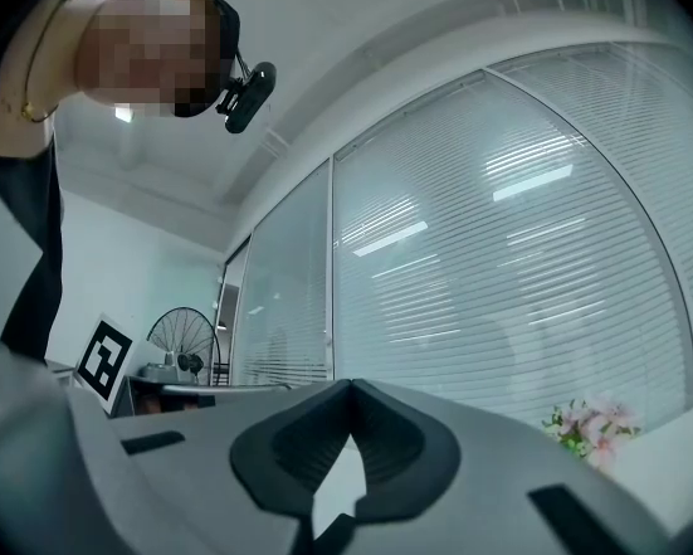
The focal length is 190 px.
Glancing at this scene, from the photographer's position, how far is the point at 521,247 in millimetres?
382

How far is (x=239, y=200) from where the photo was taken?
2.627 metres

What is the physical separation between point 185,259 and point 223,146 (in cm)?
142.6

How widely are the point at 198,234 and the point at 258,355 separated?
6.852 ft

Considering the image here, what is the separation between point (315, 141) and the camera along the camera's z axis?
4.866 ft

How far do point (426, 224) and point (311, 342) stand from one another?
634 mm

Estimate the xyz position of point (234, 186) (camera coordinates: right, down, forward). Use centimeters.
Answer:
(-160.2, -131.4, 239.2)

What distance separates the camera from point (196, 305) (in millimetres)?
1827

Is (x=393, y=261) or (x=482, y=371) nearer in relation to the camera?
(x=482, y=371)

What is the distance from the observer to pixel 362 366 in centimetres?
58.0

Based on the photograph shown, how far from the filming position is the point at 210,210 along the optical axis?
2352 millimetres

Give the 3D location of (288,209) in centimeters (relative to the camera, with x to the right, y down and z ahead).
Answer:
(-42.2, -49.9, 133.0)

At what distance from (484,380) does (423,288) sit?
29.8 cm

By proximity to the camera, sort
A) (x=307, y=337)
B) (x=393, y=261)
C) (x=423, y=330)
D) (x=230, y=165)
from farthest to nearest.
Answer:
1. (x=230, y=165)
2. (x=307, y=337)
3. (x=393, y=261)
4. (x=423, y=330)

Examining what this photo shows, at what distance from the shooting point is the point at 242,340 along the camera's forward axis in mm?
1204

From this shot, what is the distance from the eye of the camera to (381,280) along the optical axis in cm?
64.1

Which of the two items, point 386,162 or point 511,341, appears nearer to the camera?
point 511,341

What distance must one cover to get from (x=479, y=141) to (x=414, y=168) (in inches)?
10.78

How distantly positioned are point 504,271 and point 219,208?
3.233 m

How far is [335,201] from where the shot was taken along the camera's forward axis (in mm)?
962

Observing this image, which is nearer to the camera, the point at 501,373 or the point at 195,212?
the point at 501,373

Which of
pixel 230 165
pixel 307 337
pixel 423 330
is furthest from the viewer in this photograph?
pixel 230 165

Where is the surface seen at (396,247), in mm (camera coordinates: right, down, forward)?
(174, -106, 643)
